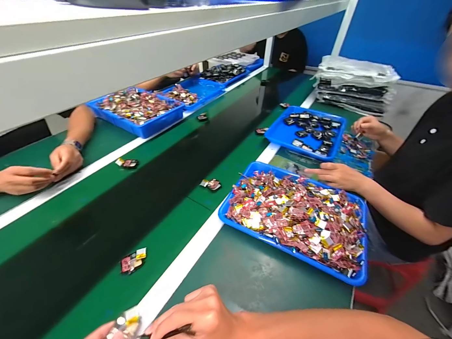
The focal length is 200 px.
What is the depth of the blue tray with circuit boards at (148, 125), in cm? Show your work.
Edges: (86, 105), (184, 105)
Real size ≈ 42.2 cm
Size in the image = 184 - 86 = 98 px
Distance from the camera = focal length · real size / size in the image = 200 · 42.2 / 98 = 86.1 cm
